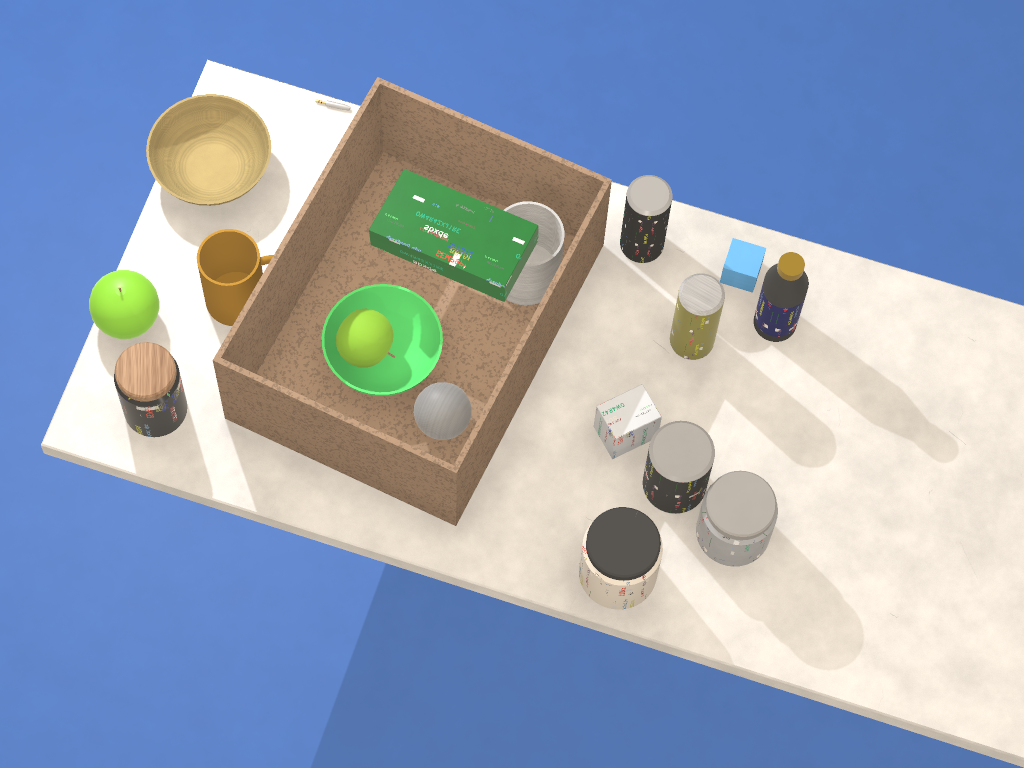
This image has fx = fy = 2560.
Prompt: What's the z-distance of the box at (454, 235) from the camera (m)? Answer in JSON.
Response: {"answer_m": 2.92}

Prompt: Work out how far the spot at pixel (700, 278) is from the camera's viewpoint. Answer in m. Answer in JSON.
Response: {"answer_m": 2.92}

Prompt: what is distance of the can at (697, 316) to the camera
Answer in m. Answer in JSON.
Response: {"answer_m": 2.91}

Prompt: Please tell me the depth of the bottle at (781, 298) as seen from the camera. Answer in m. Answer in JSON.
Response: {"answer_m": 2.93}

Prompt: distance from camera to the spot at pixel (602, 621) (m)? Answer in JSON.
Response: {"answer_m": 2.89}

